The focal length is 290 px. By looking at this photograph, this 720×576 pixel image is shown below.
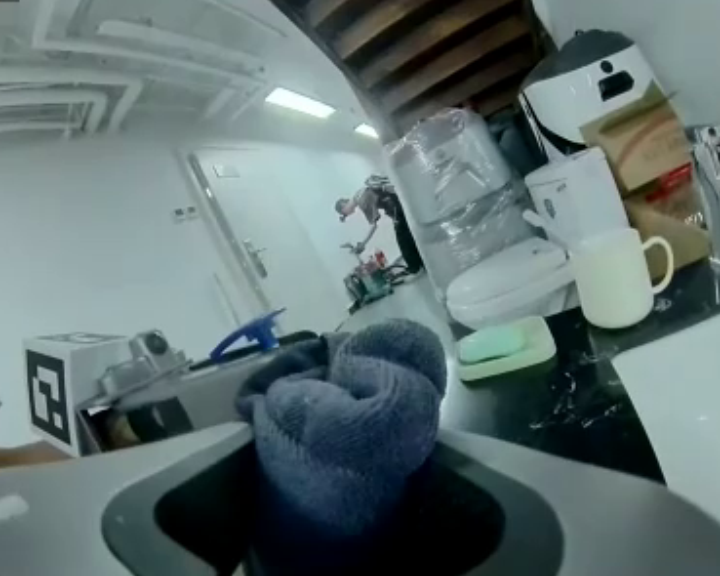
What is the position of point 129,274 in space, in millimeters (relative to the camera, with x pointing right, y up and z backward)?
(-1330, 71, -1422)

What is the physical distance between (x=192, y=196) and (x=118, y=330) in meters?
1.126

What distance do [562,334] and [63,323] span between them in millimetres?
1875

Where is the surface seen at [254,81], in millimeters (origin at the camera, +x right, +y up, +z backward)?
(-831, 1680, -1988)

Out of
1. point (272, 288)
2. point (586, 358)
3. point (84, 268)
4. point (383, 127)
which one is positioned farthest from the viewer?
point (272, 288)

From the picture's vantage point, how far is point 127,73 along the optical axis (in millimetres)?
1162

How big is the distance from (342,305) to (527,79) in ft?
8.054

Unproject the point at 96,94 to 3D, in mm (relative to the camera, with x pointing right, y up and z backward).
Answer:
(-1490, 1107, -1112)

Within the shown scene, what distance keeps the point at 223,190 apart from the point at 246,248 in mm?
529

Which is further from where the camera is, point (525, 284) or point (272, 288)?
point (272, 288)

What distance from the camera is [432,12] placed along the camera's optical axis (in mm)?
1351

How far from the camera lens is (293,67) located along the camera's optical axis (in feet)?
7.510

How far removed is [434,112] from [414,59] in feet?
1.409

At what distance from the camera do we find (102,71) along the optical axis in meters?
1.014

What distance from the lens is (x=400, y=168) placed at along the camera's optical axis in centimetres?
131.0

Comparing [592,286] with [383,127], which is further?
[383,127]

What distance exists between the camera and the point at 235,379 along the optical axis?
13.0cm

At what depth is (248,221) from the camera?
228.8cm

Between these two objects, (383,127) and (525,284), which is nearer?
(525,284)

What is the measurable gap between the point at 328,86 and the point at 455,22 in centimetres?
194.2

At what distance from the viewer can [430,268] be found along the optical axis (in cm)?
144.3

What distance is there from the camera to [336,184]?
381.8 centimetres

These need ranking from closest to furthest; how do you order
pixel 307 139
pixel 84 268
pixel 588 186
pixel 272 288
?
pixel 588 186
pixel 84 268
pixel 272 288
pixel 307 139
